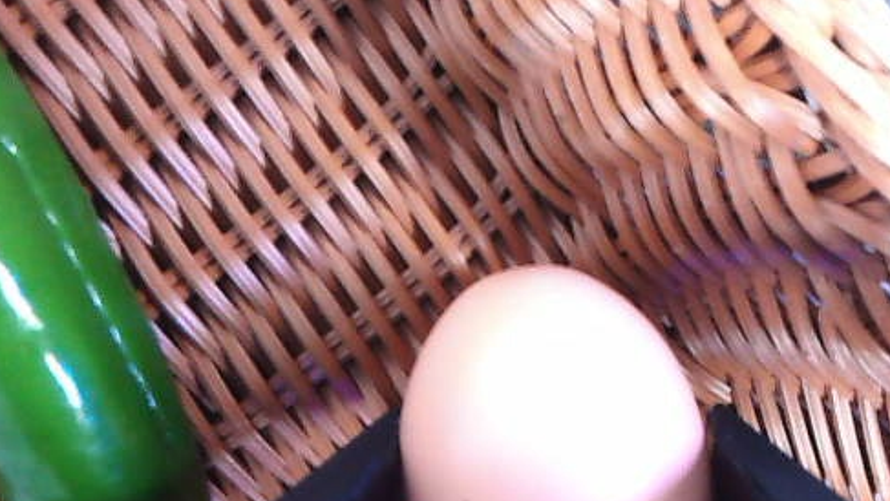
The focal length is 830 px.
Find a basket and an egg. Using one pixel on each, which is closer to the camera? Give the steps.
Basket: at (360, 52), depth ≈ 13.5 cm
Egg: at (552, 430), depth ≈ 9.8 cm
Depths: 9.8 < 13.5
Answer: egg
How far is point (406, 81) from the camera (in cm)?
13.6
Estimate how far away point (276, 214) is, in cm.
13.3
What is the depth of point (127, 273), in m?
0.13
